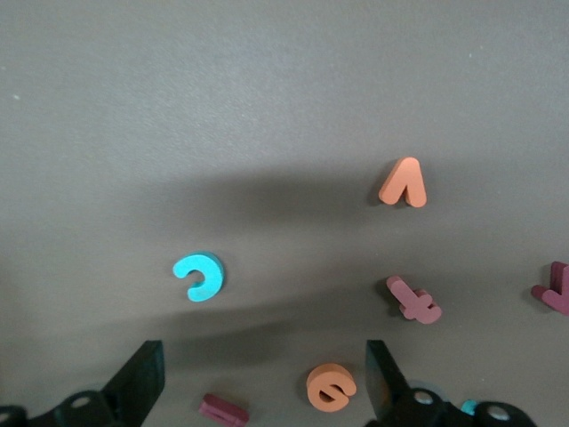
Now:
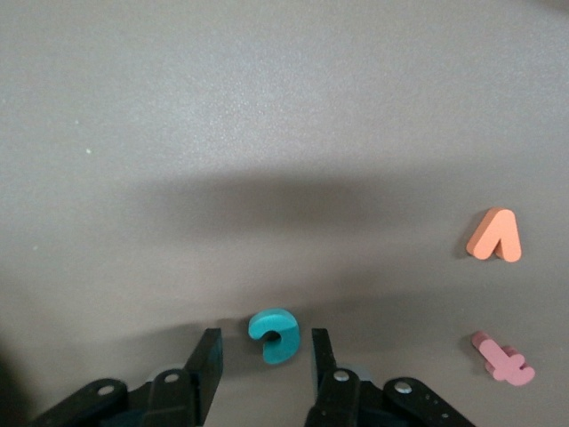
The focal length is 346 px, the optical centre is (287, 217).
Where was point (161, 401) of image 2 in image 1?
on the gripper
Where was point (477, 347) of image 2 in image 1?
[390, 288]
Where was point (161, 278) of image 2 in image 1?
[90, 222]
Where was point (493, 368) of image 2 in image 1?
[404, 308]
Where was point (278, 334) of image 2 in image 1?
[202, 274]
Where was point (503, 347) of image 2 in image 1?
[414, 289]
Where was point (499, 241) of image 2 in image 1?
[405, 187]
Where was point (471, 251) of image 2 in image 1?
[381, 197]
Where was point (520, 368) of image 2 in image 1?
[428, 308]
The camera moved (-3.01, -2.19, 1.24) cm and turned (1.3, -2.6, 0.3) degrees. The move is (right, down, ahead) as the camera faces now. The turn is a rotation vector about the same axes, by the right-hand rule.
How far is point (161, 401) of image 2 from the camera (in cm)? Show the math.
Same point in image 1: it moves with the camera, so can't triangulate
Estimated depth: about 9.9 cm
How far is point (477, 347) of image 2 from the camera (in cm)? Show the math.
Same point in image 1: (390, 288)
Lens distortion: small
Corrected for the turn = (390, 288) rotated by (-1.3, 2.6, -0.3) degrees = (408, 297)
Shift in x = 408 - 477 = -69 px
Pixels from centre = 408 - 287 = 121 px
Depth = (focal length * move right - pixels from centre * move ahead) / shift = (346 * (-3.01) - 121 * 1.24) / (-69) = (-1041.46 - 150.04) / (-69) = -1191.5 / (-69) = 17.3 cm
